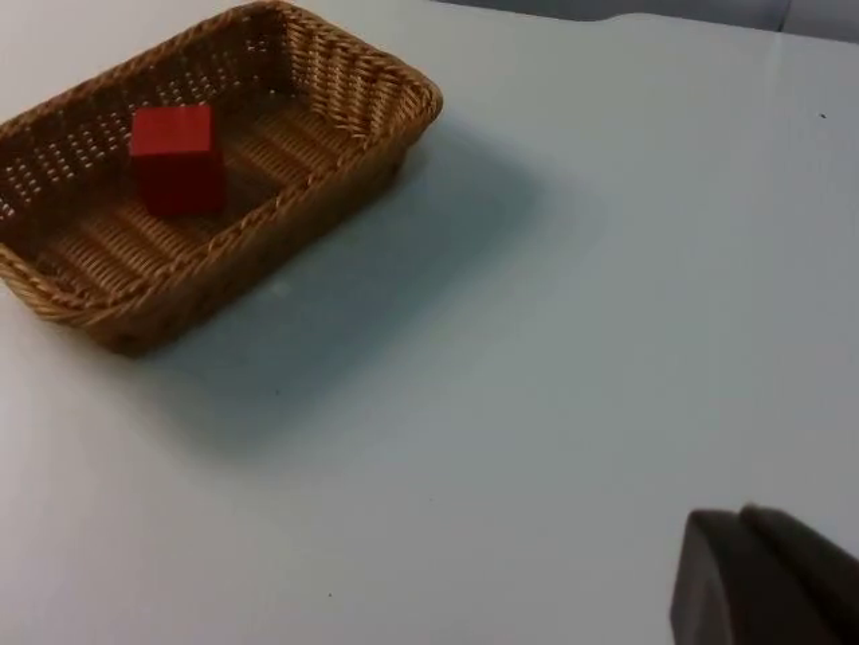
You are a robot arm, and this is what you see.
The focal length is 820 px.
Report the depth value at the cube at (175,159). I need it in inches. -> around 21 in
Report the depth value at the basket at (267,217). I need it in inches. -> around 19 in
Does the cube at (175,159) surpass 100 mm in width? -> no
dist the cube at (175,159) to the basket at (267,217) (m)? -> around 0.09 m
